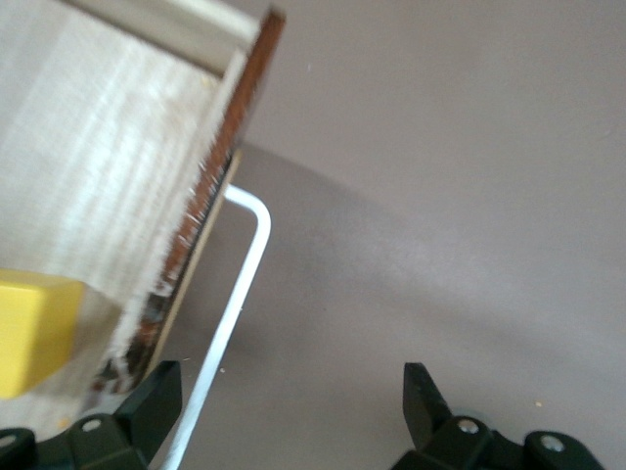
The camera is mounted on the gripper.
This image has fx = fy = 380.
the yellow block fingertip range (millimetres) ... 116
